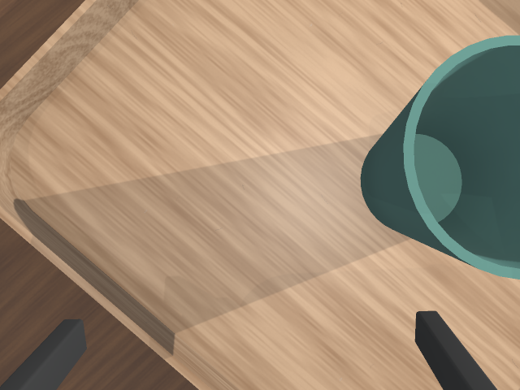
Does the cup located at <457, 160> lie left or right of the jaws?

right

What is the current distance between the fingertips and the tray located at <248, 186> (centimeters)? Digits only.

7.8

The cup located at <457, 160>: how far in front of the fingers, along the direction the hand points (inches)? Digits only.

3.1

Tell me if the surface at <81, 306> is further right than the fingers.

nope

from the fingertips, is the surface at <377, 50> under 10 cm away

nope

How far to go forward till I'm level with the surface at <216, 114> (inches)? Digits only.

3.1

